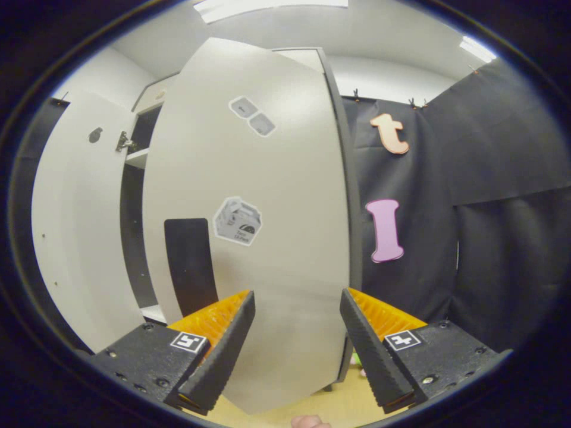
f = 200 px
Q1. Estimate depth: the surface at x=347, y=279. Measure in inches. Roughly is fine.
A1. about 10 in

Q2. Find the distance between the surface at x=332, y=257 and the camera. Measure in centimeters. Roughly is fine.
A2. about 26 cm

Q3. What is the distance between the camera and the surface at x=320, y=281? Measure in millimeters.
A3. about 254 mm

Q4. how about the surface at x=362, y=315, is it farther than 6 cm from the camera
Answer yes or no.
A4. yes

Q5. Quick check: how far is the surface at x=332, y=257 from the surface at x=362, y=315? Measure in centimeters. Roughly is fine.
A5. about 16 cm

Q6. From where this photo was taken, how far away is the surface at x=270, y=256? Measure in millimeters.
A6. about 246 mm

